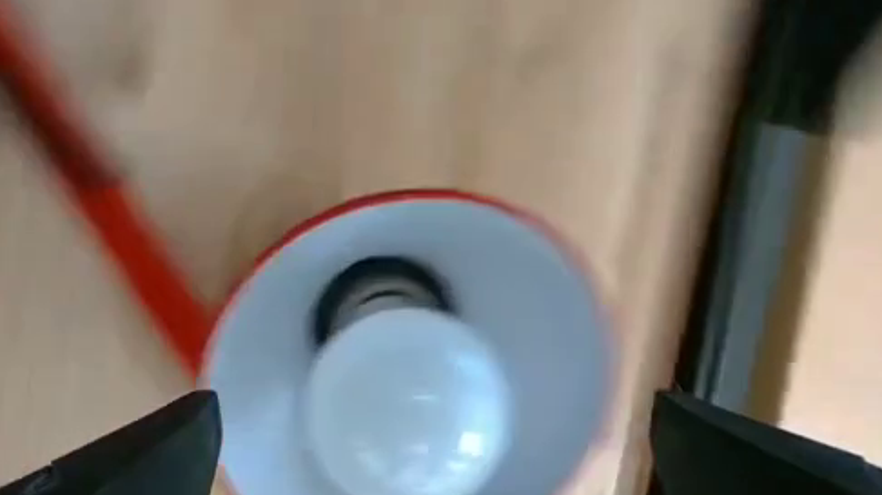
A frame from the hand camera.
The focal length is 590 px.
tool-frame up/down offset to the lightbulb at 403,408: down: 0.02 m
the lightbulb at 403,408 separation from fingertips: 0.05 m
